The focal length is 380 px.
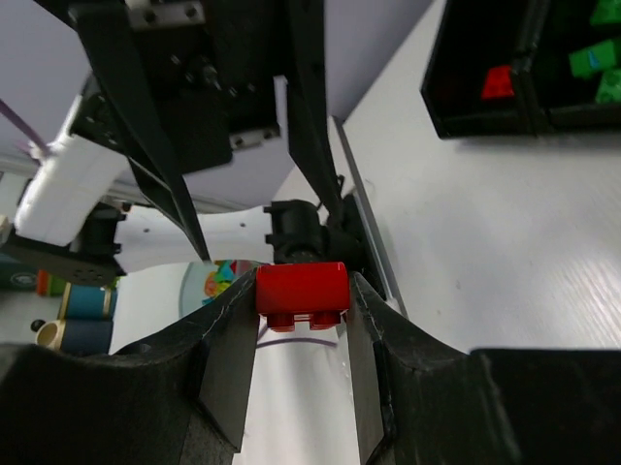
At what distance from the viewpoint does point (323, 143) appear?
0.671 feet

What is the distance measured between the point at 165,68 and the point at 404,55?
0.485 metres

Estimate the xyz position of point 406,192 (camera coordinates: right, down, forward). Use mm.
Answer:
(122, -53, 527)

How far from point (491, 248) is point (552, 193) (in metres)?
0.079

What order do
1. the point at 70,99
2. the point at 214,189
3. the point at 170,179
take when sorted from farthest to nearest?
1. the point at 214,189
2. the point at 70,99
3. the point at 170,179

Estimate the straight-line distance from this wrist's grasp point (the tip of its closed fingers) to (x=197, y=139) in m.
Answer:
0.125

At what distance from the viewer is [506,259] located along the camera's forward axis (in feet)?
1.246

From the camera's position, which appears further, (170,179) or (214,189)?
(214,189)

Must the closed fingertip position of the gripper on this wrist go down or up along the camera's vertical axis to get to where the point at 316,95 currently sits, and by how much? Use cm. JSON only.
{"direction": "up", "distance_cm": 9.1}

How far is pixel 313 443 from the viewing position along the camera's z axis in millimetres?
594

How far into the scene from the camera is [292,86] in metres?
0.214

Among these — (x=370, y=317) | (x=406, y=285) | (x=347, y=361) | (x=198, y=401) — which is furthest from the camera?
(x=347, y=361)

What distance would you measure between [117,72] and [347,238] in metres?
0.414

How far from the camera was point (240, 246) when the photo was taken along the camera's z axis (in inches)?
19.31

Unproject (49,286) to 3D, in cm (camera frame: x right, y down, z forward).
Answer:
(-177.9, 37.1, 249.7)

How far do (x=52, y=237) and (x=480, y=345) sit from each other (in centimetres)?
46.9

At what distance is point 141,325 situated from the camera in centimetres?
150.1

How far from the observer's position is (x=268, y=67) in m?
0.218

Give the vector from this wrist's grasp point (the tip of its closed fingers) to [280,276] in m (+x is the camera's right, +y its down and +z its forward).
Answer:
(-0.007, -0.003, -0.020)

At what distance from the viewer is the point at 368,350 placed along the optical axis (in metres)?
0.086

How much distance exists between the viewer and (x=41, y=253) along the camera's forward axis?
407mm

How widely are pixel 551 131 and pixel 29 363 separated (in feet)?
1.289

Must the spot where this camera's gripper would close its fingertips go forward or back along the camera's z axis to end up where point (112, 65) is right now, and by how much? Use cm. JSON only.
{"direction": "forward", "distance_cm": 1.9}

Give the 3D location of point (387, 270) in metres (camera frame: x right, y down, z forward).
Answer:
(0.096, 0.056, 0.526)

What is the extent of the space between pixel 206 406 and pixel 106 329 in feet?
8.511

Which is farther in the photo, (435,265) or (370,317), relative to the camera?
(435,265)

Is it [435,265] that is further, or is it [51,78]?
[51,78]
